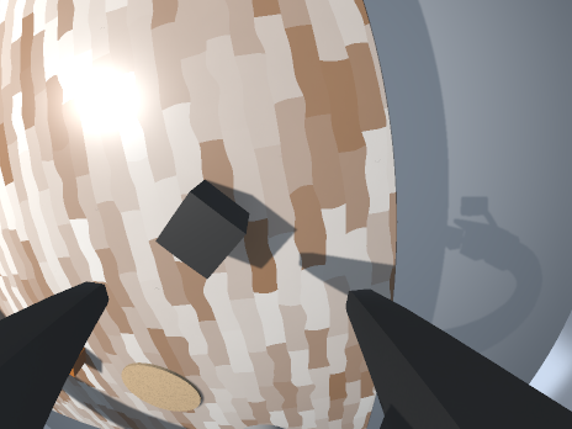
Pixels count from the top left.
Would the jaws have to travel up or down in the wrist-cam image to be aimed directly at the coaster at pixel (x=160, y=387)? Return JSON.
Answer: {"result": "down"}
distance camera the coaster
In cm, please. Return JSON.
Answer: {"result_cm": 22.2}
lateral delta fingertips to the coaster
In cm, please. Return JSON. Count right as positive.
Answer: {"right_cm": -9.6}
